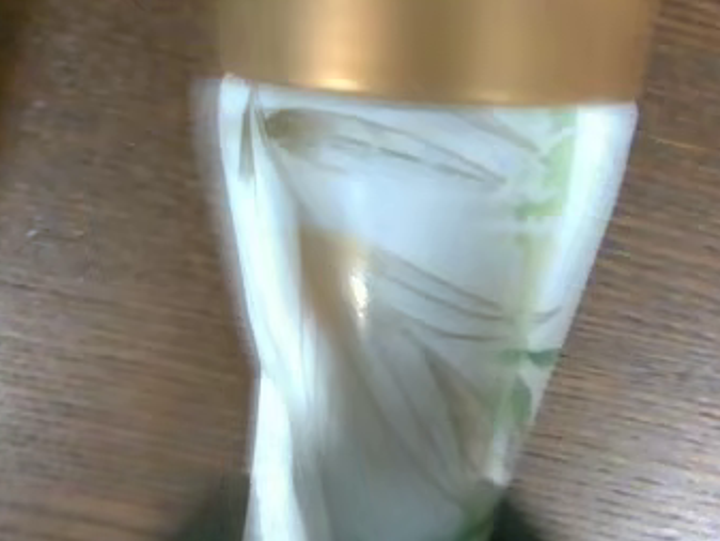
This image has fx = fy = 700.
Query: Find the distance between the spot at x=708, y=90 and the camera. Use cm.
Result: 10.8 cm
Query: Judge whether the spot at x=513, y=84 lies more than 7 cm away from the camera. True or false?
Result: true
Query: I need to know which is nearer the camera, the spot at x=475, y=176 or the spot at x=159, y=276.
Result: the spot at x=475, y=176
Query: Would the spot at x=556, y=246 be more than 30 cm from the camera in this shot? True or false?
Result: false
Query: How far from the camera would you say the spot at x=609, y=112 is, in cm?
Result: 10.5 cm
